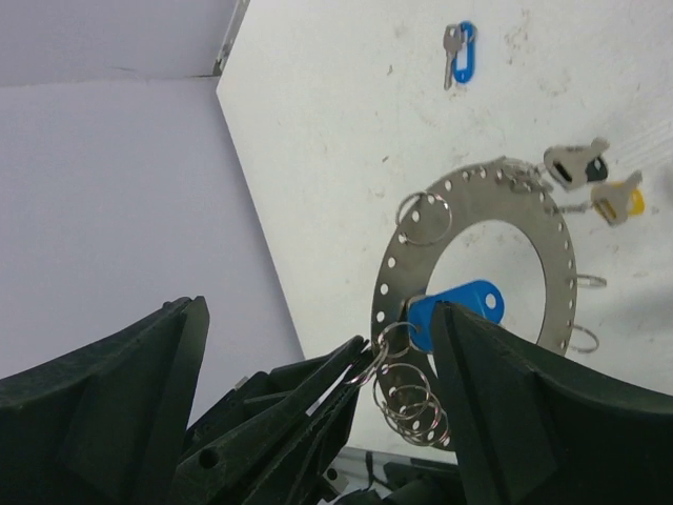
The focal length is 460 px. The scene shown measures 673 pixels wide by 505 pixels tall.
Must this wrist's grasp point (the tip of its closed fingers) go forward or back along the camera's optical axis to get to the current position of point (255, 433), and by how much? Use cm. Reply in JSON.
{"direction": "forward", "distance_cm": 4.1}

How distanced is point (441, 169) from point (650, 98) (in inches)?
7.29

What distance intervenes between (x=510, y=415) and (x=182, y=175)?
2.703 feet

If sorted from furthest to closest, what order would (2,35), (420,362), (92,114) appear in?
(92,114) → (2,35) → (420,362)

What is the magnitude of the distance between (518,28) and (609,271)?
7.53 inches

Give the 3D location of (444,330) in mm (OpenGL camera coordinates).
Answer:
(32, -23, -137)

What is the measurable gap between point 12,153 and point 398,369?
776 mm

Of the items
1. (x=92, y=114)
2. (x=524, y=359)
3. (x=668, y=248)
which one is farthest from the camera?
(x=92, y=114)

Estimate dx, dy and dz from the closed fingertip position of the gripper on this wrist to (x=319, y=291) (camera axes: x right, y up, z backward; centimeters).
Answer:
(-2.1, -4.3, -56.0)

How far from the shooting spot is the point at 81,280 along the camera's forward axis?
2.296 ft

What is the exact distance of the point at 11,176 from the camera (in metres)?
0.70

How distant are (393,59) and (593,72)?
0.21m

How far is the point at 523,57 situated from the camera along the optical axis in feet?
1.14

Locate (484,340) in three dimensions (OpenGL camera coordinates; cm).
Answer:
(3.4, -2.0, -10.5)

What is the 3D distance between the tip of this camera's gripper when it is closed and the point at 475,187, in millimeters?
92

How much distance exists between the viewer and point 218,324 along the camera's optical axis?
2.558ft

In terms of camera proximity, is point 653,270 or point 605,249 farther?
point 605,249

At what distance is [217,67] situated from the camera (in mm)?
903

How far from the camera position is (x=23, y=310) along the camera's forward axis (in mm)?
652

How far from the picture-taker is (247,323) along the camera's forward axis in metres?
0.80

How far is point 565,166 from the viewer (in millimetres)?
337

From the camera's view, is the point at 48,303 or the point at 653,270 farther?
the point at 48,303

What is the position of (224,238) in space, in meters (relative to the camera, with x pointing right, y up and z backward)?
(-0.205, 0.026, -0.833)

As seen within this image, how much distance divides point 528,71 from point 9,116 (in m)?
0.78

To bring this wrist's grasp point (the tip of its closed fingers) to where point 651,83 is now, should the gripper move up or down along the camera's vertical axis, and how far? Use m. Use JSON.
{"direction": "up", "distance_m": 0.121}

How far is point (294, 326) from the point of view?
818 millimetres

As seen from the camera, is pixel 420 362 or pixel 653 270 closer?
pixel 420 362
